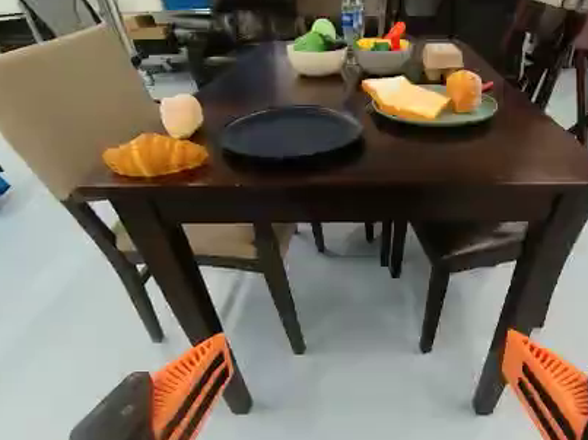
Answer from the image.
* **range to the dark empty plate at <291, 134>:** 26 in
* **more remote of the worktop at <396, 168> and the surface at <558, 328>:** the surface at <558, 328>
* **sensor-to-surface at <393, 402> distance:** 36 in
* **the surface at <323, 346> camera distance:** 45 in
